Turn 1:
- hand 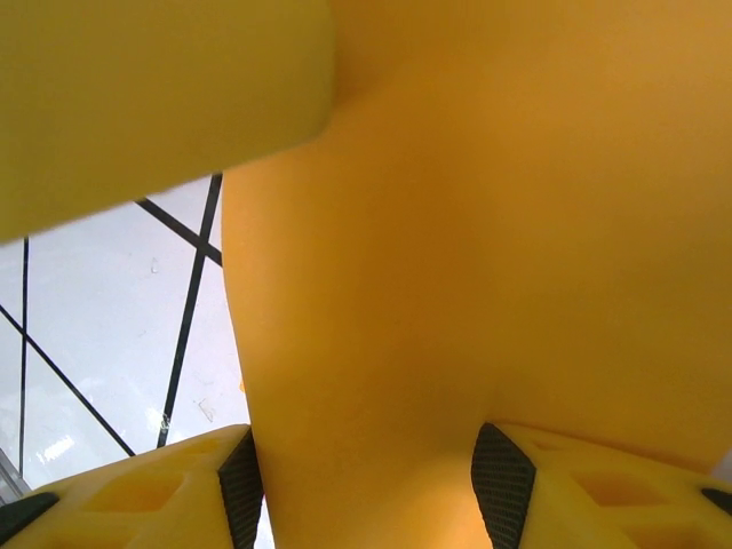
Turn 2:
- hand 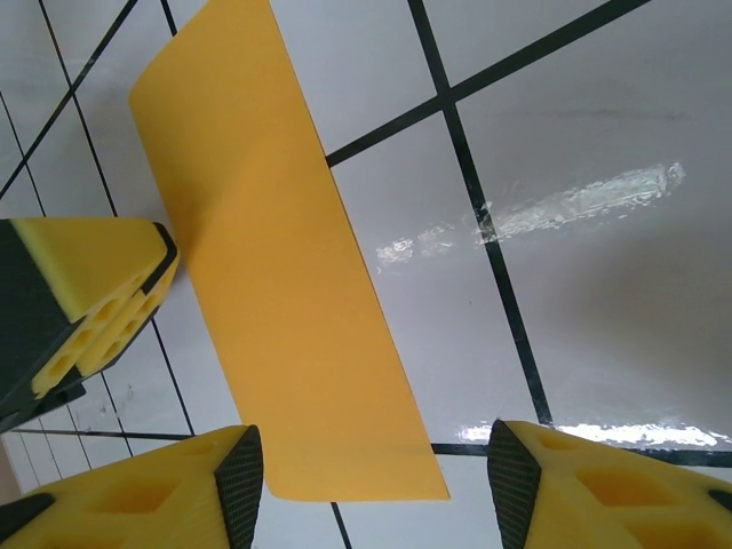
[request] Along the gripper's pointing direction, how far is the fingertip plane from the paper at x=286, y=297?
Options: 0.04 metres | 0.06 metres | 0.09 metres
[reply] 0.09 metres
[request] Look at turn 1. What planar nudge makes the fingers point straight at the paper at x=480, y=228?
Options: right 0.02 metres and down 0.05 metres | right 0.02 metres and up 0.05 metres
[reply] right 0.02 metres and up 0.05 metres
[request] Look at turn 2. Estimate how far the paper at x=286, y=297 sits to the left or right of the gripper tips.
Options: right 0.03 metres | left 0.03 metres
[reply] left 0.03 metres
